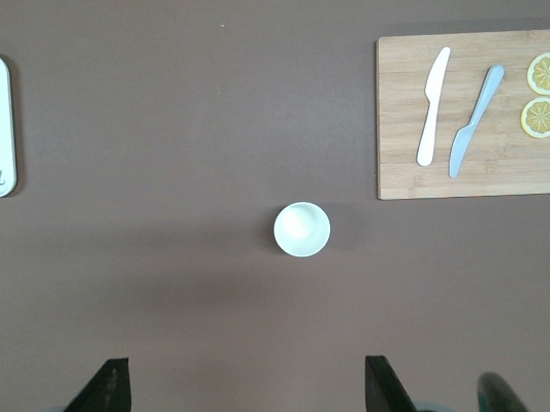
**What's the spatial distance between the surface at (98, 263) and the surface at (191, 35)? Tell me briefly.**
Around 38.5 cm, point to point.

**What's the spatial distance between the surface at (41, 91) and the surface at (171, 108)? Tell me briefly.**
Around 20.3 cm, point to point.

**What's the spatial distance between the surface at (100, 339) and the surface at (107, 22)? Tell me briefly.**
Around 50.2 cm, point to point.

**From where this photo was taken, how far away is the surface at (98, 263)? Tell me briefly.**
That's 63.7 cm.

